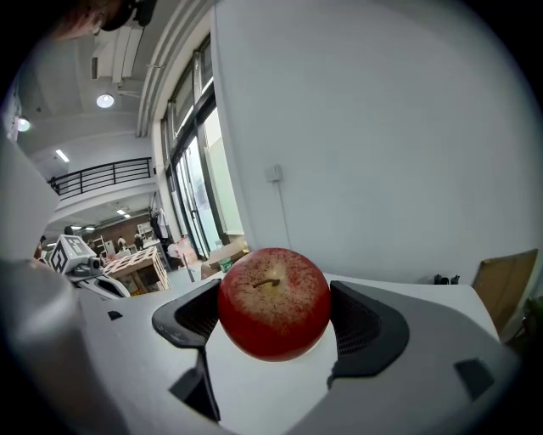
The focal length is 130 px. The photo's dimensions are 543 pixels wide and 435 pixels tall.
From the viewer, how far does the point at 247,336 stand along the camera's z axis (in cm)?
6.6

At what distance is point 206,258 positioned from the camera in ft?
7.967

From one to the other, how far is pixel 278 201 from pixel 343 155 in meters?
0.391

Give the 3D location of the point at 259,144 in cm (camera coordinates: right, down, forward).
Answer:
(-7.0, -43.4, 67.1)

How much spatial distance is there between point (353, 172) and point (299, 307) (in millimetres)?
537

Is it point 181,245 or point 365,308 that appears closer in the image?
point 365,308

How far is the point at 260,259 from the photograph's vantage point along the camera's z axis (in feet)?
0.299

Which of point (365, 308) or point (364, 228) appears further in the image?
point (364, 228)

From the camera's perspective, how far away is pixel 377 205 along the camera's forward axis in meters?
0.411

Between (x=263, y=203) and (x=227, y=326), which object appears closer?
(x=227, y=326)

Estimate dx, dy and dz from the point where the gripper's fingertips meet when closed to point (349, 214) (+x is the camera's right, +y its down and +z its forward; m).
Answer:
(0.338, -0.075, 0.384)

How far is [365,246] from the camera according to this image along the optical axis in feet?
1.560

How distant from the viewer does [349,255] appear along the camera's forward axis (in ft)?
1.732

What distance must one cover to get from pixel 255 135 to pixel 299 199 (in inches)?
17.91

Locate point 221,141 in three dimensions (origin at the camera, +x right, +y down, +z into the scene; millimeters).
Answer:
(-587, -913, 1303)

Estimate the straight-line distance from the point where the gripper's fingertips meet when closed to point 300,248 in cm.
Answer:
62.3

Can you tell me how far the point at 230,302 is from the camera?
2.90 inches

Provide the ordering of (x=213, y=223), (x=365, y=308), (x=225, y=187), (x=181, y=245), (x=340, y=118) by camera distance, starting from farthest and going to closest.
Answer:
(x=181, y=245)
(x=213, y=223)
(x=225, y=187)
(x=340, y=118)
(x=365, y=308)

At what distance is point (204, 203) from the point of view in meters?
1.841

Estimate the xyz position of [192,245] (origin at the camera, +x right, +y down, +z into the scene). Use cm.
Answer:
(-190.0, 60.8, 276.2)

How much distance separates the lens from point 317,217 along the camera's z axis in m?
0.588

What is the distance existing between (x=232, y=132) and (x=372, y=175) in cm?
87.6

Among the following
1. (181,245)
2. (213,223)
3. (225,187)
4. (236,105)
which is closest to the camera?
(236,105)

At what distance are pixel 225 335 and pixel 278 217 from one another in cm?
59.7

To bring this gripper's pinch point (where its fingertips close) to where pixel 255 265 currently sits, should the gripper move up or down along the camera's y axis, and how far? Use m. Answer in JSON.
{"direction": "up", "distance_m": 0.021}

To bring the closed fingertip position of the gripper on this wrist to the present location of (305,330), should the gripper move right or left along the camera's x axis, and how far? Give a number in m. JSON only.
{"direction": "right", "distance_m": 0.029}

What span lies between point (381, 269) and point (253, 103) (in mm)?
1109
